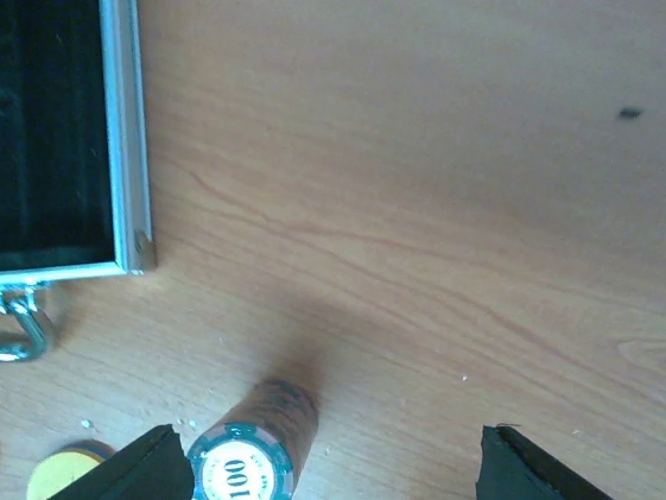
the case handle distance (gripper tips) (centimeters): 18.5
